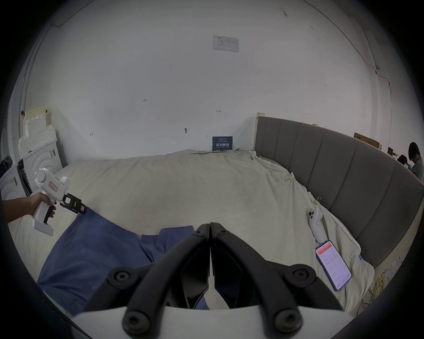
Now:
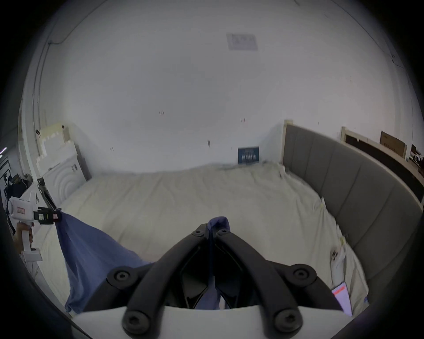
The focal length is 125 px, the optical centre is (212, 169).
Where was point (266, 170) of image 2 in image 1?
[238, 154]
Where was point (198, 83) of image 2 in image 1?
[181, 75]
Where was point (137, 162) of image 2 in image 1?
[115, 148]
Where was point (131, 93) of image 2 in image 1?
[118, 79]
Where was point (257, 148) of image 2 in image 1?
[230, 137]
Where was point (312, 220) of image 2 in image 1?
[283, 189]
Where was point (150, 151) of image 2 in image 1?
[129, 137]
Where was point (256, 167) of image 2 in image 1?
[229, 152]
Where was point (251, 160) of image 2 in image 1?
[224, 148]
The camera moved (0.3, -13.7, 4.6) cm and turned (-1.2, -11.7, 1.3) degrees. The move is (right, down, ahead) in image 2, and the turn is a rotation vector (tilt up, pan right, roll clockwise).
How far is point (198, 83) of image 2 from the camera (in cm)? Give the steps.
In image 1: (181, 75)
Lens distortion: too large to triangulate
Depth ≈ 75.9 cm
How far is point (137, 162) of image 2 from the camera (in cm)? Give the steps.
In image 1: (115, 148)
Lens distortion: too large to triangulate
Depth ≈ 105.1 cm
